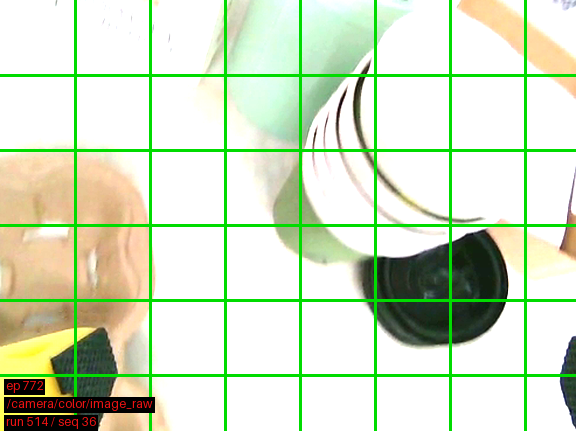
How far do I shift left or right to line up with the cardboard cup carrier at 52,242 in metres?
Left 0.16 m.

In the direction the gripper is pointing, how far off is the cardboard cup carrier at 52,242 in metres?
About 0.15 m.

